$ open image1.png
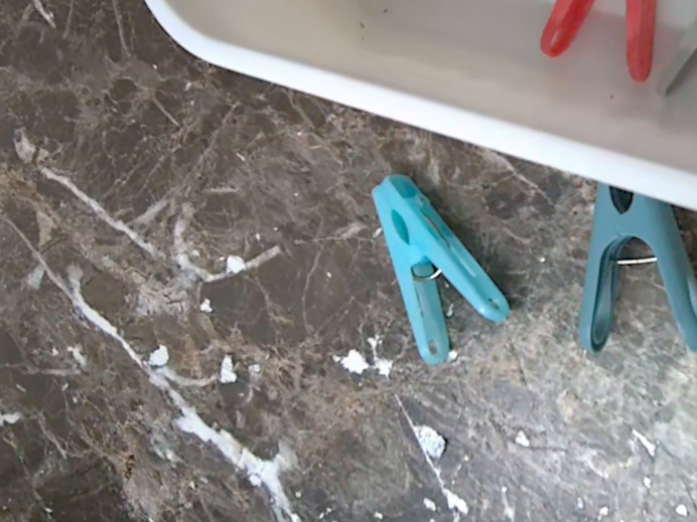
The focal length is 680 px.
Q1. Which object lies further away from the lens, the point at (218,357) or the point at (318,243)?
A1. the point at (218,357)

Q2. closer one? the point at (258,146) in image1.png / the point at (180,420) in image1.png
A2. the point at (258,146) in image1.png

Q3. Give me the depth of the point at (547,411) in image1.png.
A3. 202 millimetres

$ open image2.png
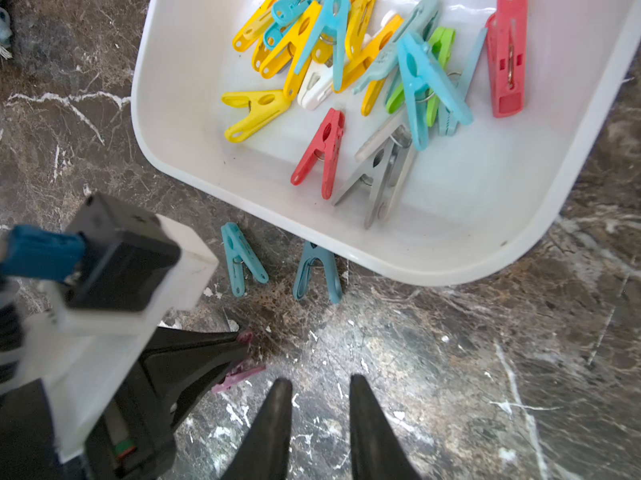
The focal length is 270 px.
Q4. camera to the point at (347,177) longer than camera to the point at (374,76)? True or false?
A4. true

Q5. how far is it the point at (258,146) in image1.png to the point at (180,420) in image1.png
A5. 113 millimetres

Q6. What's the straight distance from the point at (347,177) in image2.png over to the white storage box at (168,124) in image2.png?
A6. 135 millimetres

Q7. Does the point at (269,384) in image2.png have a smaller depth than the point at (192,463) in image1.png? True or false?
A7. true

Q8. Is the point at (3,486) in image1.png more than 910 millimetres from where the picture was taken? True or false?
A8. false

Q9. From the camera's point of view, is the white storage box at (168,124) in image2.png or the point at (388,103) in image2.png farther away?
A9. the white storage box at (168,124) in image2.png

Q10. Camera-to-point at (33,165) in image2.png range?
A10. 346 millimetres

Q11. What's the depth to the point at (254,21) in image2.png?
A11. 192 millimetres

